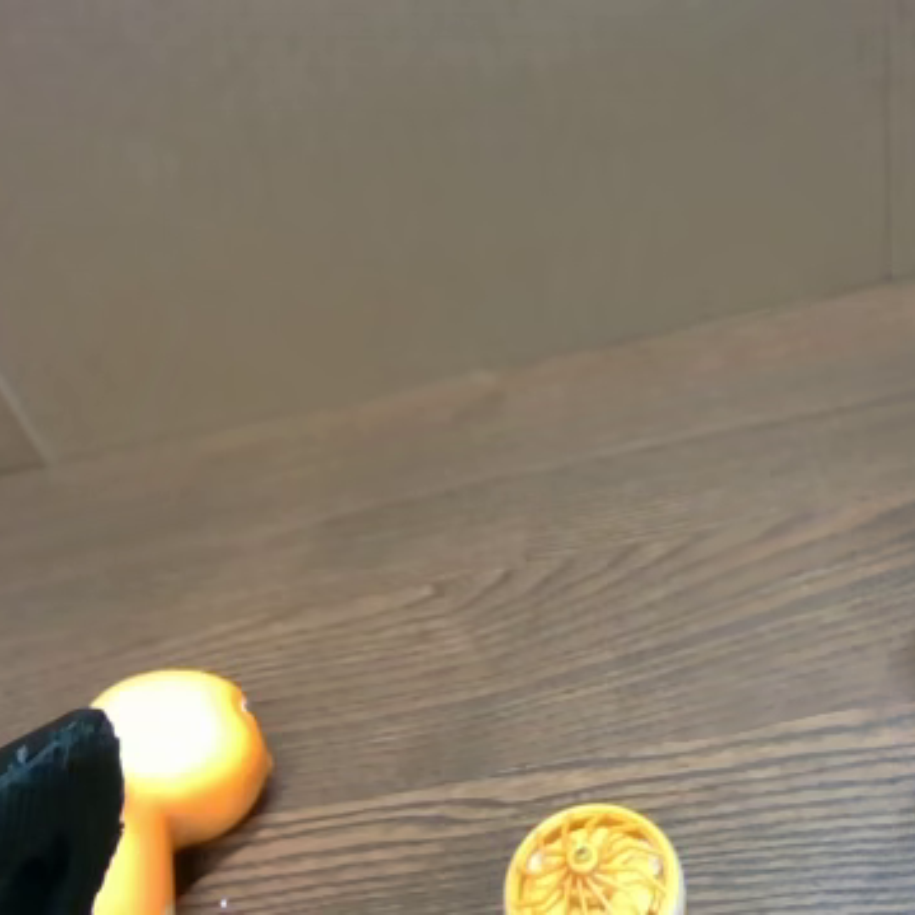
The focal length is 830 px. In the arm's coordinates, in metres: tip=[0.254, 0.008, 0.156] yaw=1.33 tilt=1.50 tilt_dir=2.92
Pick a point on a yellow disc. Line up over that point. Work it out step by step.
Yellow disc: at (596, 860)
Where the gripper would land: below the picture
Error right in the picture ≈ -0.012 m
Error up in the picture ≈ 0.083 m
Picture right, in the arm's axes = (cos(yaw), sin(yaw)) = (cos(1.33), sin(1.33)) = (0.238, 0.971)
Picture up, in the arm's axes = (-sin(yaw), cos(yaw)) = (-0.971, 0.238)
Move = error right * picture right + error up * picture up = -0.012 * (0.238, 0.971) + 0.083 * (-0.971, 0.238) = (-0.083, 0.008) m
Target = tip + move = (0.254, 0.008) + (-0.083, 0.008) = (0.171, 0.016) m
Length of the move = sqrt((-0.083)^2 + 0.008^2) = 0.083 m
Lined up to begin with (within 0.02 m)? 0.083 >= 0.02, so no
